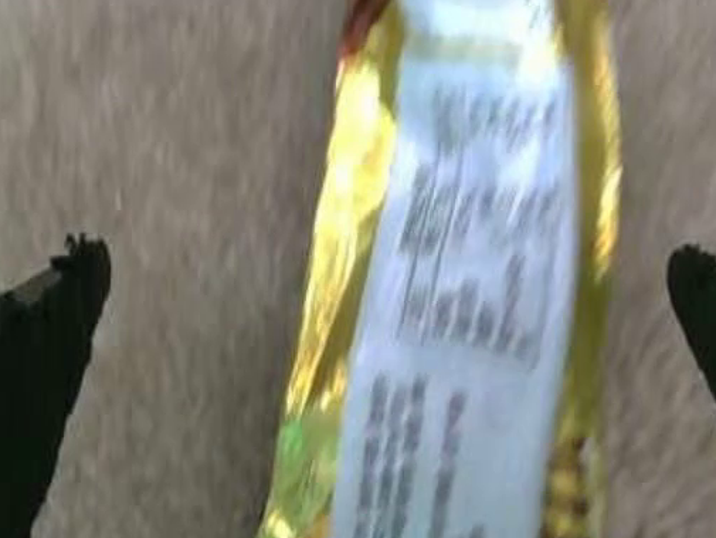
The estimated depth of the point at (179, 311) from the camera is 13.7 cm.
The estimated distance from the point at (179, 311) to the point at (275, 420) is 2.5 cm.
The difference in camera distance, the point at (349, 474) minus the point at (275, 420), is -2.2 cm.
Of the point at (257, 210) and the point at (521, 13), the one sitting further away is the point at (257, 210).
